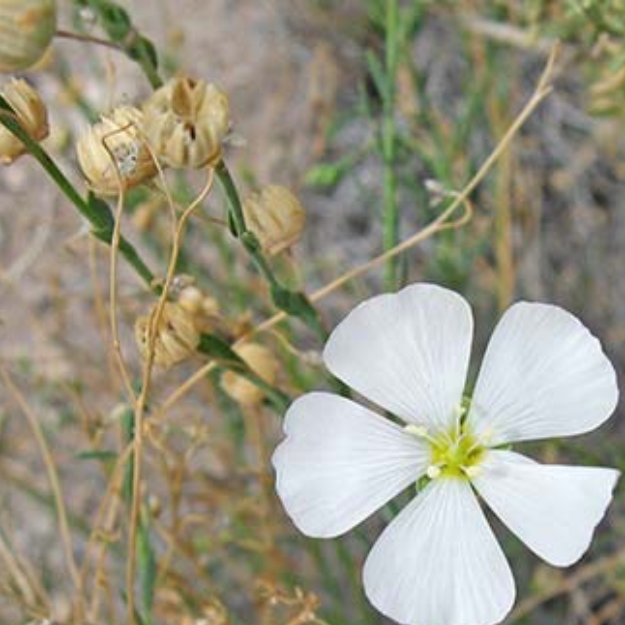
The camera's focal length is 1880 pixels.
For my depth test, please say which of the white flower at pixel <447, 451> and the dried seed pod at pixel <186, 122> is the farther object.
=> The white flower.
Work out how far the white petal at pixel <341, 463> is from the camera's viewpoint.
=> 153 mm.
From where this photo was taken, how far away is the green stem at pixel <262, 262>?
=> 151 mm.
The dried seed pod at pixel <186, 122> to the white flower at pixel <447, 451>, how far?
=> 38 mm.
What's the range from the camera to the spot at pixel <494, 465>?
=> 155 mm.
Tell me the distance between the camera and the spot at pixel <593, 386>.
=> 148 mm.
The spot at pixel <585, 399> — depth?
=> 149 mm.
